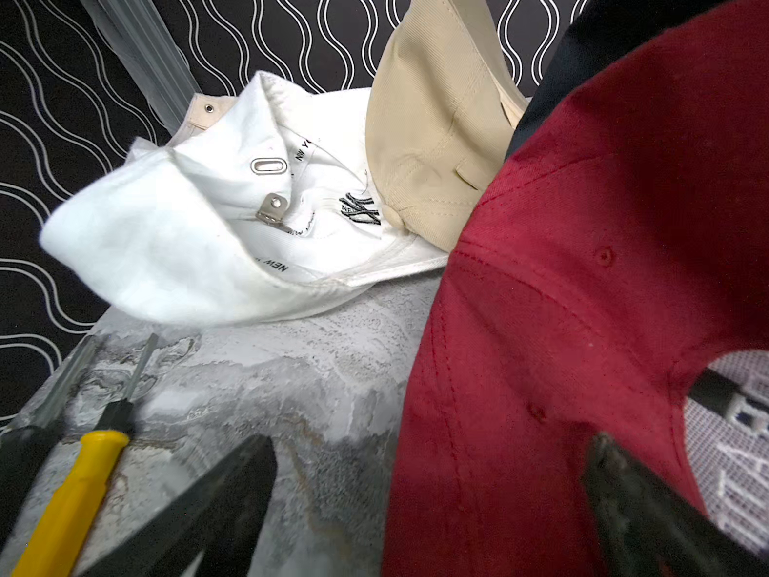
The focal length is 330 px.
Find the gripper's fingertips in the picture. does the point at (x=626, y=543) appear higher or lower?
lower
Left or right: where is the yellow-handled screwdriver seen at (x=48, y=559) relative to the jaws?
left
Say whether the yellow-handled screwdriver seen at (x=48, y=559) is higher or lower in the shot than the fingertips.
lower
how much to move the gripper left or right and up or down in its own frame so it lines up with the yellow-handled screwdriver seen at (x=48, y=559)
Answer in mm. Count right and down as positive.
[-159, 75]
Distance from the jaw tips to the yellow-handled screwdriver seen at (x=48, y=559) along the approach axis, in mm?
8
